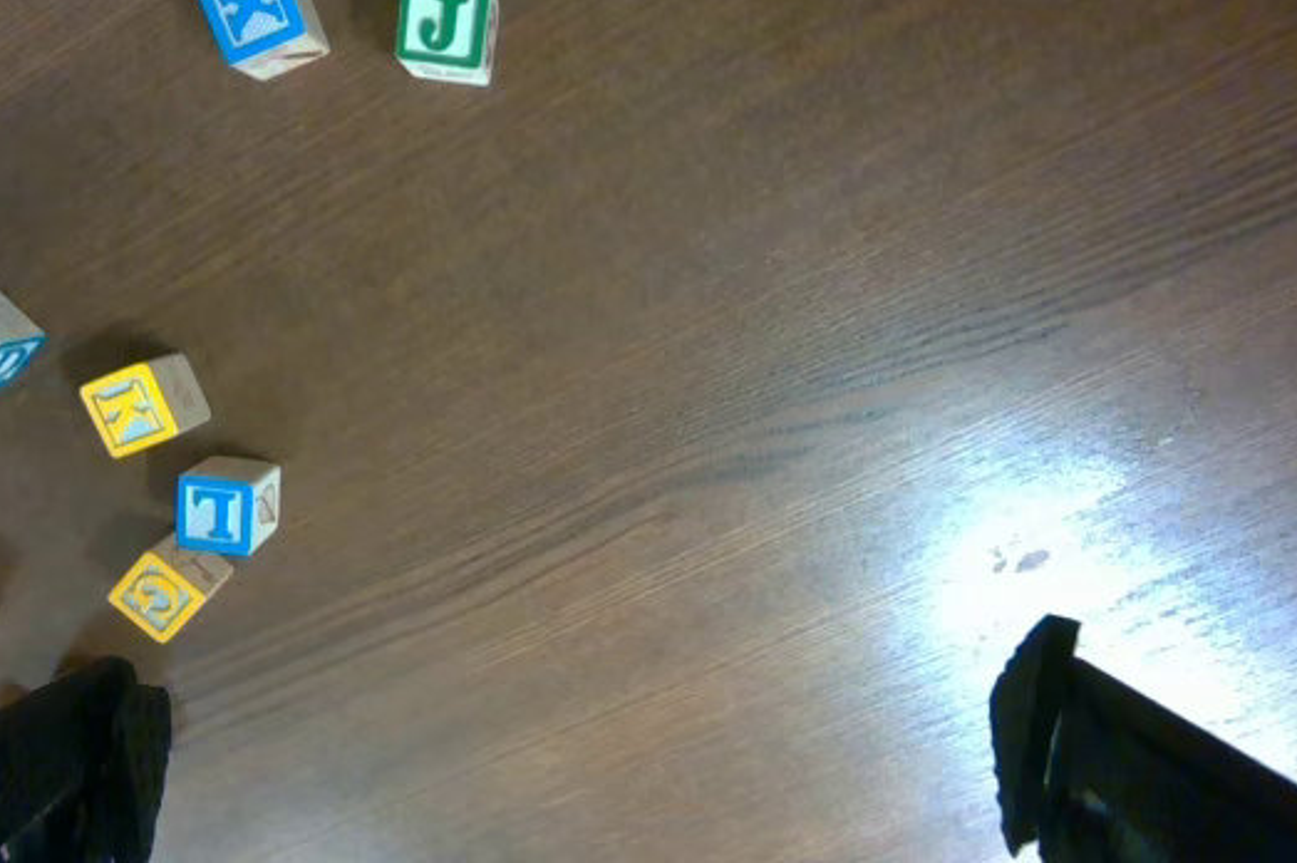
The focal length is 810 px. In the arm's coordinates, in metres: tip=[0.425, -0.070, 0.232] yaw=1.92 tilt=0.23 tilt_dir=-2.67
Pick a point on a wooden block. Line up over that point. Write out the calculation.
Wooden block: pixel (145, 402)
Spot straight below the gripper: (558, 385)
Offset right in the image ≈ -0.158 m
Offset up in the image ≈ -0.003 m
Image right, in the arm's axes = (cos(yaw), sin(yaw)) = (cos(1.92), sin(1.92)) = (-0.342, 0.940)
Image up, in the arm's axes = (-sin(yaw), cos(yaw)) = (-0.940, -0.342)
Move = offset right × image right + offset up × image up = -0.158 × (-0.342, 0.940) + (-0.003) × (-0.940, -0.342) = (0.057, -0.147) m
Target = tip + move = (0.425, -0.070) + (0.057, -0.147) = (0.482, -0.217) m
Distance to move = √(0.057² + (-0.147)²) = 0.158 m
Lined up to begin with (within 0.02 m)? 0.158 ≥ 0.02, so no
